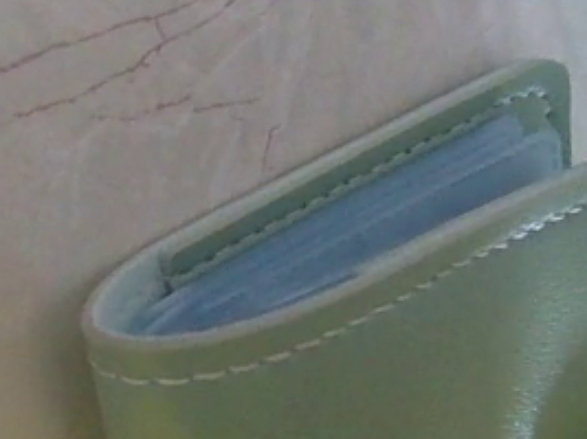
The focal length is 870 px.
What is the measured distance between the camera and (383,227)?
0.333 ft

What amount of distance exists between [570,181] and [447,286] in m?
0.019

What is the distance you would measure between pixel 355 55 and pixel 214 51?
1.9 cm

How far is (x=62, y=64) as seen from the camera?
0.077 metres

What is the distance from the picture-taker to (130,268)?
0.083 meters

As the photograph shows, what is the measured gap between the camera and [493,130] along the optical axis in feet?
0.363

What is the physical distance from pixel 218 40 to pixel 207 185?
0.014 metres

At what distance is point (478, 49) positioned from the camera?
0.111m

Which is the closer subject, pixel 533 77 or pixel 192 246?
pixel 192 246

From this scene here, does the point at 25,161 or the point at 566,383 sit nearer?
the point at 25,161

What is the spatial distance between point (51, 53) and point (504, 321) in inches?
2.11

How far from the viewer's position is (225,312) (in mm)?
89

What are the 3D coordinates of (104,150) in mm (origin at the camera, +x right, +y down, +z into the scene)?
(-18, -6, 81)

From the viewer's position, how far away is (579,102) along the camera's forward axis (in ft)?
0.413

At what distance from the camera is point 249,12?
8.9 centimetres

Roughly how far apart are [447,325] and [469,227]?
10 mm

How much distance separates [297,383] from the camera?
3.18 inches

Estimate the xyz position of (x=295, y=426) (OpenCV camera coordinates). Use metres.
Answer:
(0.000, 0.020, 0.082)

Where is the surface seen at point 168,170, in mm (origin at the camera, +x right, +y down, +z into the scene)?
(-12, -5, 86)
